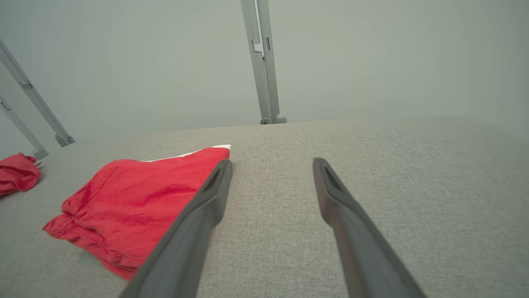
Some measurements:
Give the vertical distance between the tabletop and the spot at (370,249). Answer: 142 mm
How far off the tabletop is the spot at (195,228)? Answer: 149 mm
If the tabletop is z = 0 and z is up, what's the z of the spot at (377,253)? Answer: 143 mm
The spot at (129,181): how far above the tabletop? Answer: 55 mm
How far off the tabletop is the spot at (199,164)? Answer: 49 mm
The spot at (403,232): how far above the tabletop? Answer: 0 mm
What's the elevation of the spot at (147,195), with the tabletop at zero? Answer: 48 mm
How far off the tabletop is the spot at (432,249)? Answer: 0 mm
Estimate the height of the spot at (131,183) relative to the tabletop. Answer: 54 mm
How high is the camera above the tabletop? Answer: 207 mm
